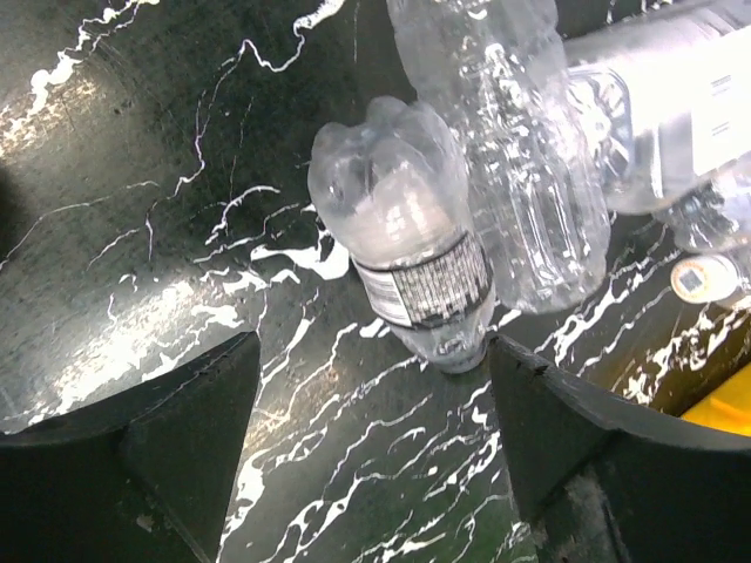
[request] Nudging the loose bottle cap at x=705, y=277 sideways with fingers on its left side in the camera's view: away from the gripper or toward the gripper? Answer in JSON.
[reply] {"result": "away from the gripper"}
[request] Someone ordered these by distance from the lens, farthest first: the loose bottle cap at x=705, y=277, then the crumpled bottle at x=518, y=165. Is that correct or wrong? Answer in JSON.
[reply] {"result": "correct"}
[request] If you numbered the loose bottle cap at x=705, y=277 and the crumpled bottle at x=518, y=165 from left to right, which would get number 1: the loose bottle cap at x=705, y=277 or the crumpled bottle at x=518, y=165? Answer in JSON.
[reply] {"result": "the crumpled bottle"}
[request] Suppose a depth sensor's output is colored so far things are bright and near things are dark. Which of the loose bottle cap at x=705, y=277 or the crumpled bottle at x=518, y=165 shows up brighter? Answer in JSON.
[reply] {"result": "the loose bottle cap"}
